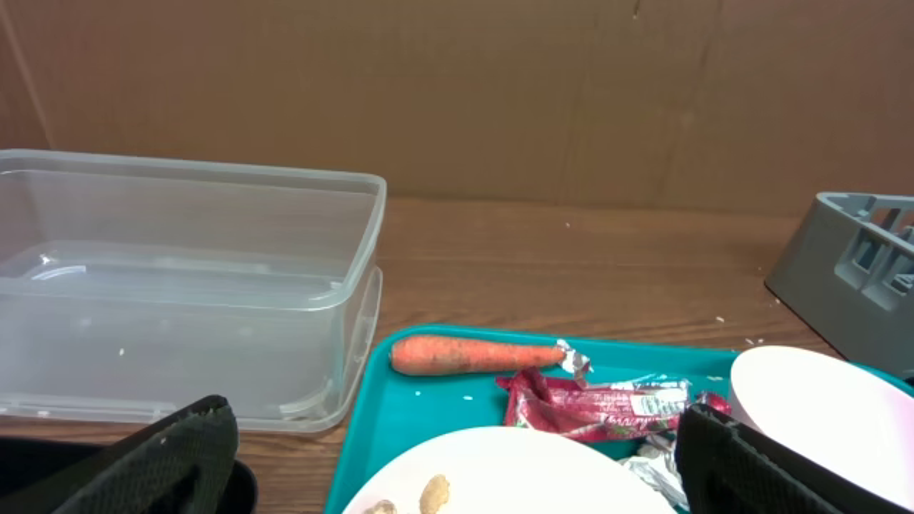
tcp to the teal tray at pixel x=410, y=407 along the approach axis, how far
[A] 544 millimeters
[B] 162 millimeters
[C] 363 millimeters
[D] 242 millimeters
[B] 162 millimeters
Robot self-check: advance 310 millimeters in gripper direction; still short of the carrot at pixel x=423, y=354?
[A] No
[B] Yes
[A] No
Is the gripper to the left of the carrot in the image?
[A] Yes
[B] No
[B] No
To center the gripper on the teal tray, go left or right?
[A] left
[B] right
[A] left
